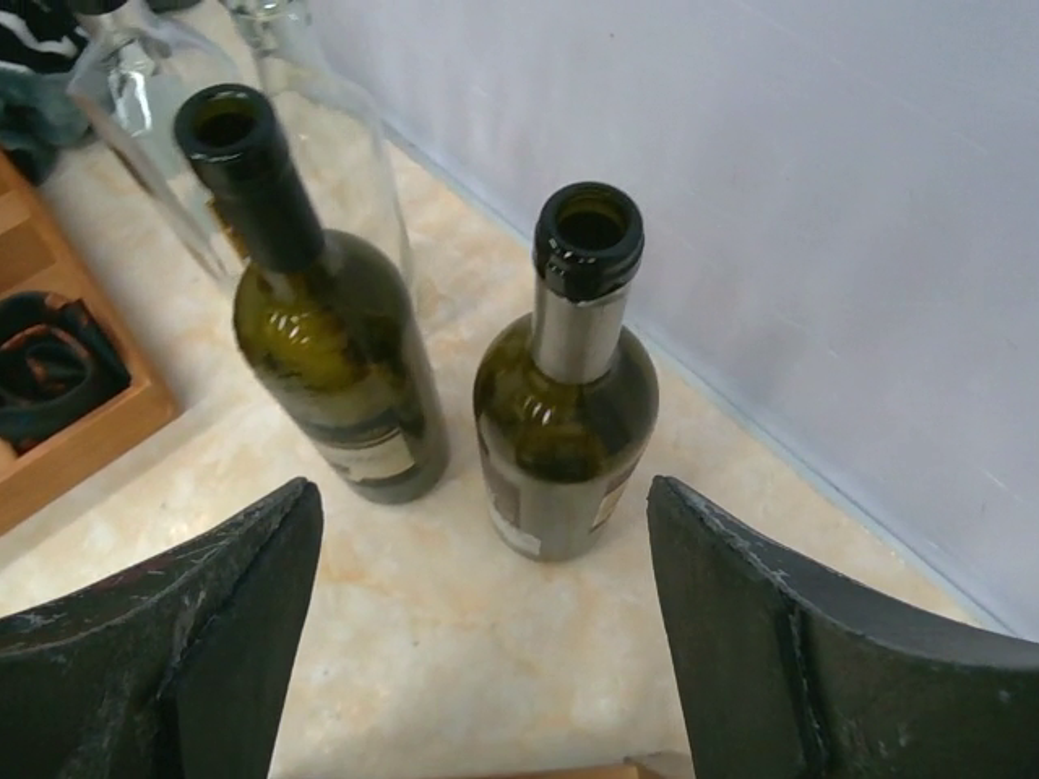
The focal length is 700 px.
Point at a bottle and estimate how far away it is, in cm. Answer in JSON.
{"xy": [567, 374], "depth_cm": 23.1}
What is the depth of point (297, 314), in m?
0.26
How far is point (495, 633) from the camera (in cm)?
41.7
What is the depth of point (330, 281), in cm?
26.1
